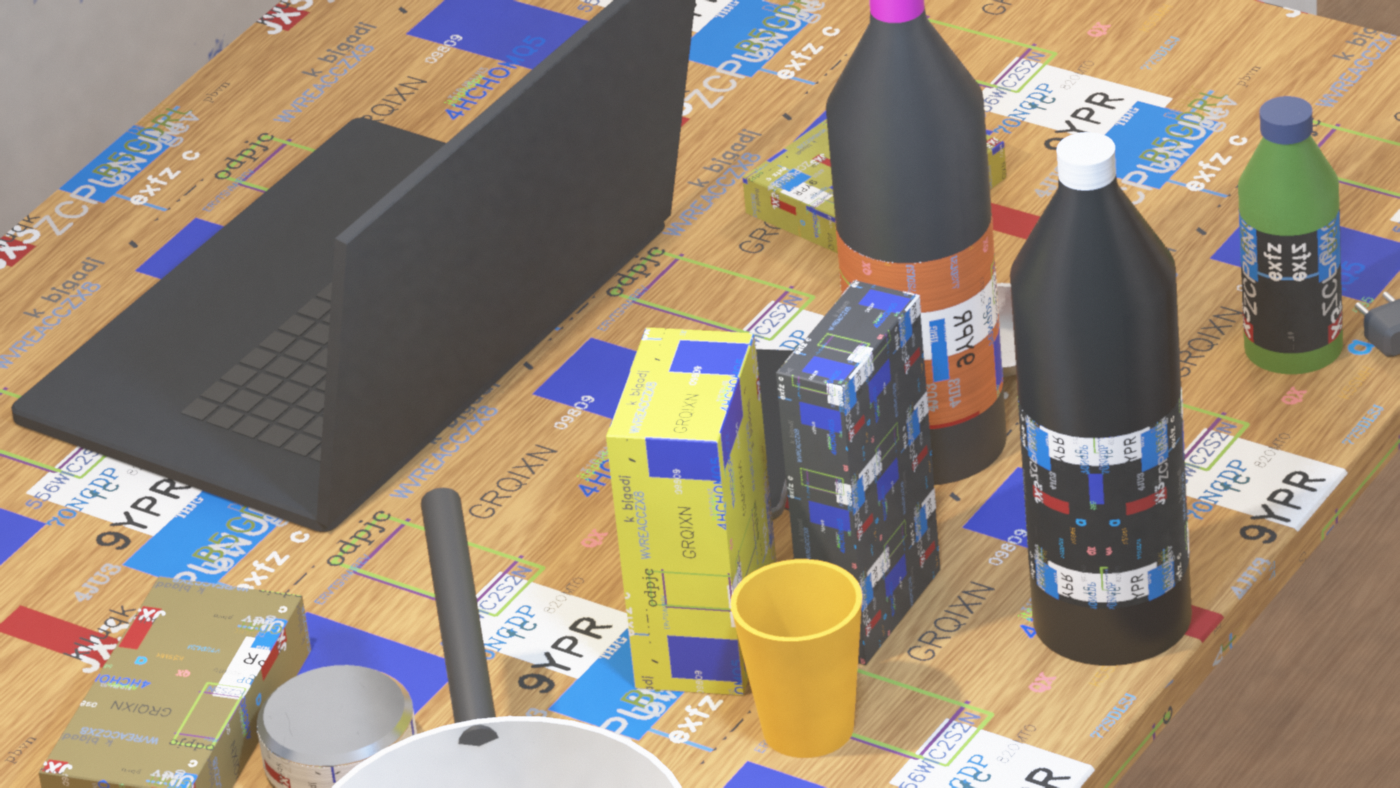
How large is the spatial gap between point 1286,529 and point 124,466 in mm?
681

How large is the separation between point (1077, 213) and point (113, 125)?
86.3 centimetres

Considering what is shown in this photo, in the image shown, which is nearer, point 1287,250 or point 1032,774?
point 1032,774

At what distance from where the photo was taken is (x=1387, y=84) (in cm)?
371.7

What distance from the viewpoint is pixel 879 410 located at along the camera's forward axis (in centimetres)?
323.5

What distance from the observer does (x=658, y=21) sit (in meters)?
3.51

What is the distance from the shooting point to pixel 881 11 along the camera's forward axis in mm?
3273

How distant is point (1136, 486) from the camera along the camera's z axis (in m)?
3.21

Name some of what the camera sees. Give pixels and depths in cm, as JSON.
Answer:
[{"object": "can", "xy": [331, 724], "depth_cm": 323.8}]

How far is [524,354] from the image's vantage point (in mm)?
3556

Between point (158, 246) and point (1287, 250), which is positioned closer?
point (1287, 250)

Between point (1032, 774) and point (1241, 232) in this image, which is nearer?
point (1032, 774)

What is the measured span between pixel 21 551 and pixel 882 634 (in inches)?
20.14

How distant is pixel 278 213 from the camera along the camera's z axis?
368.4 centimetres

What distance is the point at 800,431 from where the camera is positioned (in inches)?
126.67

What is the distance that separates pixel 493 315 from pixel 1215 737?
1.21 metres

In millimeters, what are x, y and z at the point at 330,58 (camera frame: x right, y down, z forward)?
(-237, -215, 3844)

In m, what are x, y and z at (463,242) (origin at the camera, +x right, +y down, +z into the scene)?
(-0.134, -0.086, 3.411)
